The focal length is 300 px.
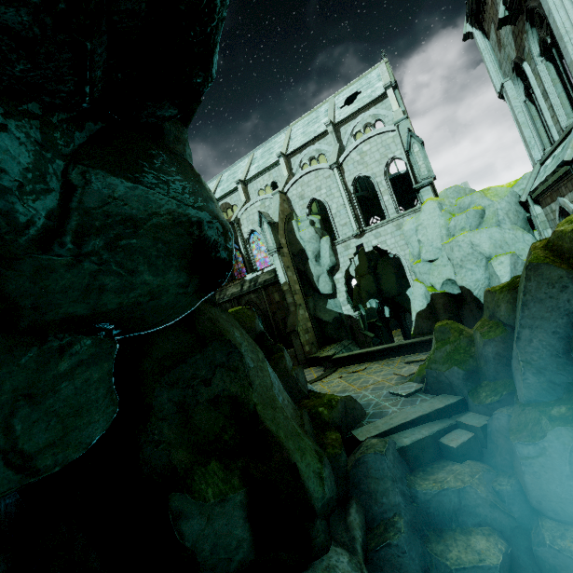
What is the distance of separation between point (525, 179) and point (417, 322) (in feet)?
30.1

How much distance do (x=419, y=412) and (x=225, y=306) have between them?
2165 centimetres

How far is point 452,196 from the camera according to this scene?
1712cm

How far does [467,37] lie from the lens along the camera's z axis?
53.0 ft

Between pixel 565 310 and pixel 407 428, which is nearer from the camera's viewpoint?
pixel 565 310

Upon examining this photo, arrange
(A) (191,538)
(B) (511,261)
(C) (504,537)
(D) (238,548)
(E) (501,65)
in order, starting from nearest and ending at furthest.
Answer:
(A) (191,538)
(D) (238,548)
(C) (504,537)
(B) (511,261)
(E) (501,65)

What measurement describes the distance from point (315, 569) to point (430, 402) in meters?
6.11

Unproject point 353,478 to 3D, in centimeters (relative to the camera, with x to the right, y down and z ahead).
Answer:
(174, 496, 771)

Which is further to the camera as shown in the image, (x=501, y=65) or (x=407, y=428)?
(x=501, y=65)

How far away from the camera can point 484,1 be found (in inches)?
542

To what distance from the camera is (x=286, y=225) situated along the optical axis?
2677cm

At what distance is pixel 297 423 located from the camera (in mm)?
8170

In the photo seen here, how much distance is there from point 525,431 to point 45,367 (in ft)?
30.6

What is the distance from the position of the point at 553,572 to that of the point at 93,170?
36.7 ft

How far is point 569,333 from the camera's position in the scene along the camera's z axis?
6666 mm

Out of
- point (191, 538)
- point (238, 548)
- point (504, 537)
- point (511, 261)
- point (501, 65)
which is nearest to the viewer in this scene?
point (191, 538)

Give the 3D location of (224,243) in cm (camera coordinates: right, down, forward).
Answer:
(-122, -85, 588)

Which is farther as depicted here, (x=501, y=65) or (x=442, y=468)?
(x=501, y=65)

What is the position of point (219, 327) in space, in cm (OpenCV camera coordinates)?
(-169, 103, 757)

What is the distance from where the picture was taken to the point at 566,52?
8382 millimetres

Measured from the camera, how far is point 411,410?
963cm

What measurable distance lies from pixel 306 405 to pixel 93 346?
717 centimetres

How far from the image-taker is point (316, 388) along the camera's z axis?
640 inches
